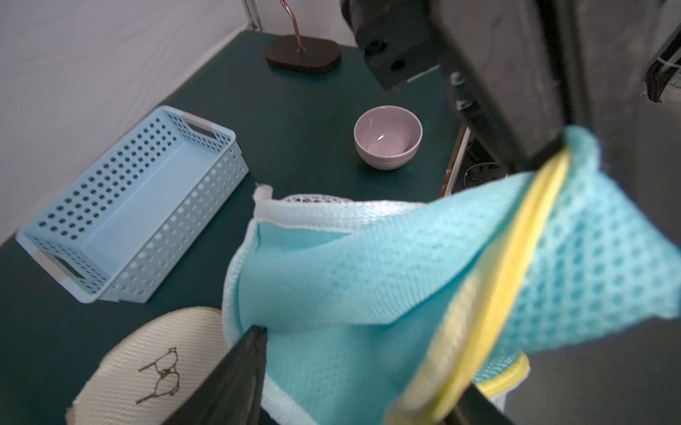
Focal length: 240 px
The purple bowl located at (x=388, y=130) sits 40 cm from the gripper's fingertips.
